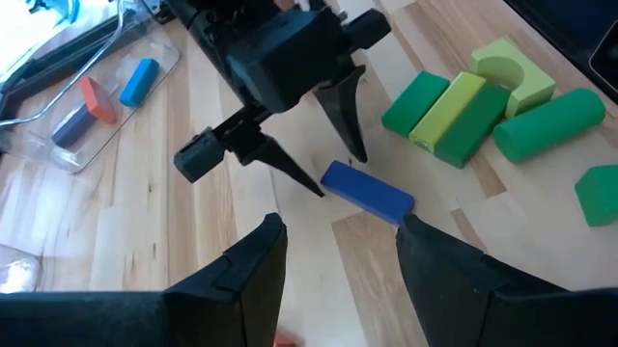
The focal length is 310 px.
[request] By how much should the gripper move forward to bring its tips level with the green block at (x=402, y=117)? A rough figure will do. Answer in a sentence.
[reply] Only counting the approach direction, the green block at (x=402, y=117) is forward of the fingertip plane by 18 cm.
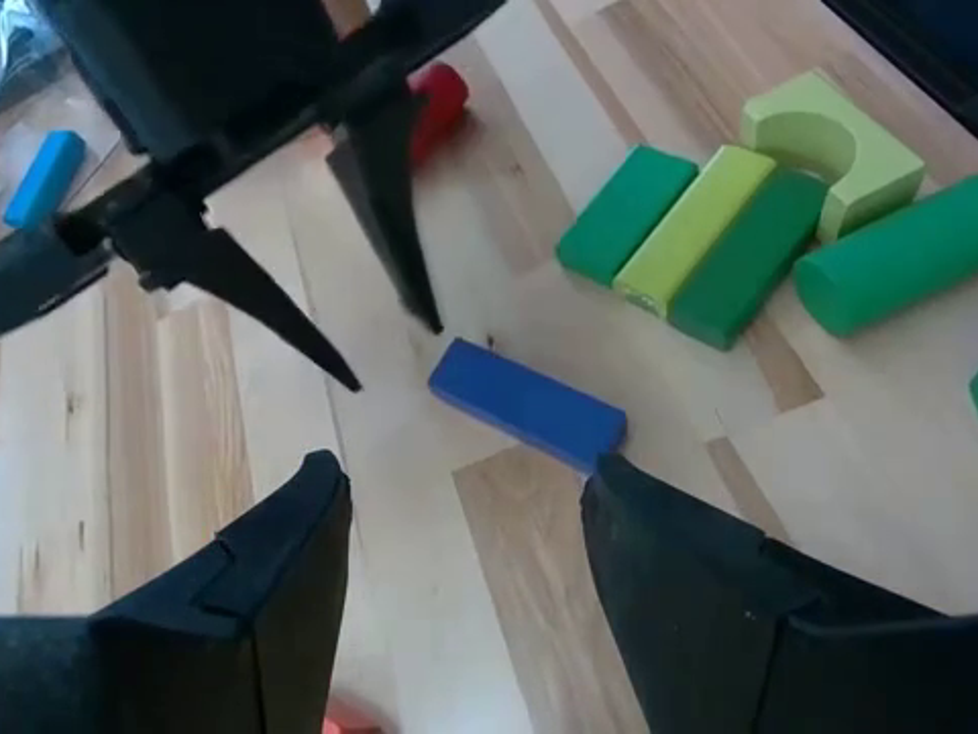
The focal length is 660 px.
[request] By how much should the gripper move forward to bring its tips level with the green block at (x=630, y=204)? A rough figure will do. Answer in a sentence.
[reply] Only counting the approach direction, the green block at (x=630, y=204) is forward of the fingertip plane by 18 cm.
